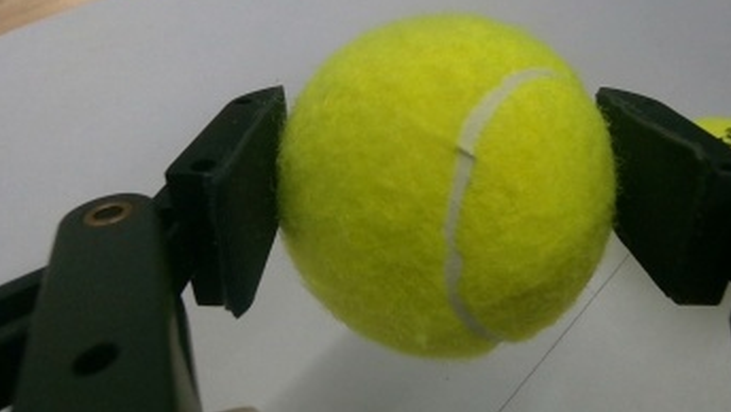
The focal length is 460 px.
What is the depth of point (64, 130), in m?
0.215
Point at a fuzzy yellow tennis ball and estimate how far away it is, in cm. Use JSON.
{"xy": [445, 160], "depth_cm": 7.7}
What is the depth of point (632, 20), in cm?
30.6
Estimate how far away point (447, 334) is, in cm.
8.6
